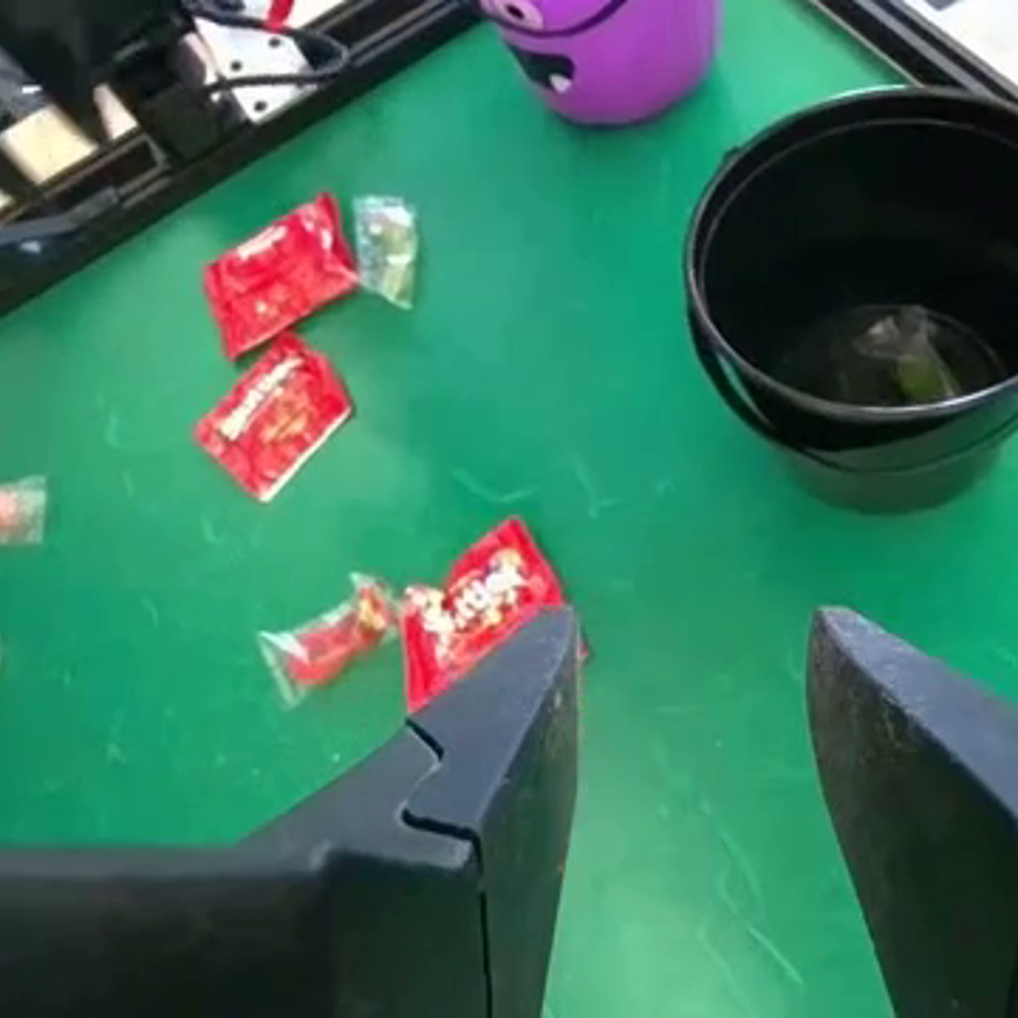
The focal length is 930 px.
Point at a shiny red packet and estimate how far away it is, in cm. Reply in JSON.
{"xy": [284, 272], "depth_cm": 53.3}
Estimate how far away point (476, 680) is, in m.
0.084
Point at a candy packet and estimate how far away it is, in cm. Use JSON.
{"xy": [309, 651], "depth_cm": 42.5}
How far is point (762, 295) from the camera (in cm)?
39.8
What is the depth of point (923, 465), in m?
0.318
